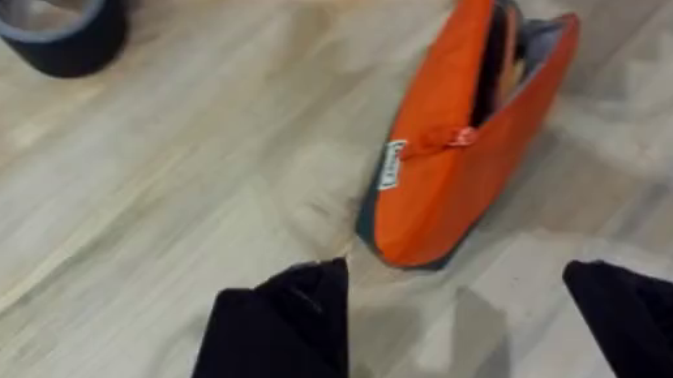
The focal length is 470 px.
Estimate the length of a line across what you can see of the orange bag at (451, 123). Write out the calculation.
True size: about 9.4 cm
Edges: (404, 100), (520, 158)
Size in pixels = sqrt((520 - 404)^2 + (158 - 100)^2) = 130 px
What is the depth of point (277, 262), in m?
0.37
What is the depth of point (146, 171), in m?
0.38
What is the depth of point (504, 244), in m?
0.38
